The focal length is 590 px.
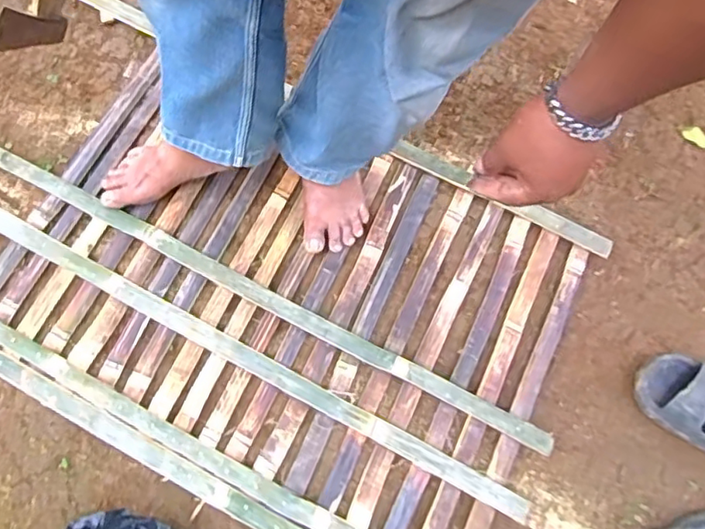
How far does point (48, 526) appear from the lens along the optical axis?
30.58 inches

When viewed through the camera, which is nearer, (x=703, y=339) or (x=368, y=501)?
(x=368, y=501)

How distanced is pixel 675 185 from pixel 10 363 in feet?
3.743

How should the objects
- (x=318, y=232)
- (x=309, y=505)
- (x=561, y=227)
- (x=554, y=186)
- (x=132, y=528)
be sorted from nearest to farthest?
1. (x=554, y=186)
2. (x=132, y=528)
3. (x=309, y=505)
4. (x=318, y=232)
5. (x=561, y=227)

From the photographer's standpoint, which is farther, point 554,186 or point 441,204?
point 441,204

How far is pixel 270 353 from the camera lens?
88.5cm

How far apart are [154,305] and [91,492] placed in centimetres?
27.4

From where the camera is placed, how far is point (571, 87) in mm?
465

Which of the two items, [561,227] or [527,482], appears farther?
[561,227]

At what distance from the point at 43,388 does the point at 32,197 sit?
0.316 metres

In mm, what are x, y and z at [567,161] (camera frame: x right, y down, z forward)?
(170, -85, 506)

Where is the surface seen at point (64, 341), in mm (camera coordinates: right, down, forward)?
(-435, 116, 839)

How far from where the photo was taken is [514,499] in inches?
34.34

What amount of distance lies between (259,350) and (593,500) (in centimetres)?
52.6

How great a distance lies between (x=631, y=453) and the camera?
96.2 cm

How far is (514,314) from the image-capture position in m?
0.977

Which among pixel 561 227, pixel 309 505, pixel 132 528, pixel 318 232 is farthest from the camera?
pixel 561 227

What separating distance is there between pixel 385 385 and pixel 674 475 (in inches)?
17.57

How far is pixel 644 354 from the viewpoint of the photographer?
100.7 cm

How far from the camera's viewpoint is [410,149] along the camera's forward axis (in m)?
1.036

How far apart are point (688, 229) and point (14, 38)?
42.27 inches

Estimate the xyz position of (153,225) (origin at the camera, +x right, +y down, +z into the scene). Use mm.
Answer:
(-323, -63, 914)

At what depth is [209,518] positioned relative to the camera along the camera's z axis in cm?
81.6
